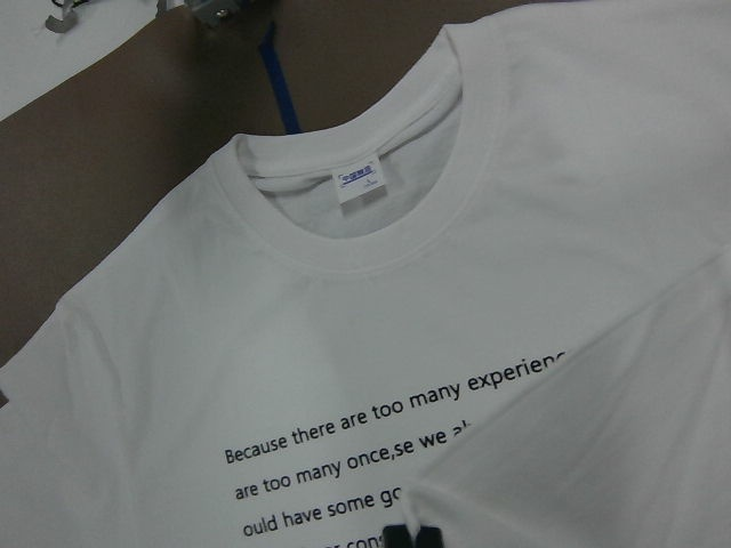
### Not the pixel distance, the real one: how far is point (337, 268) from point (460, 214)?
3.2 in

### Not the pixel distance, the real one: how far is point (61, 322) from point (419, 271)?
10.7 in

### Not the pixel distance, the real one: how far is point (181, 524) from point (545, 231)?
11.5 in

### So is point (419, 271) further from the camera than 9.1 in, would you say? Return a boolean.
true

### What is the distance between the camera and point (61, 322)?
15.3 in

### what depth is point (545, 231) at
11.3 in

### If I'm looking through this camera, how far away is point (337, 268)?
12.7 in

### Point (460, 214): more than 20 in from the lens or not? Return a boolean.
false

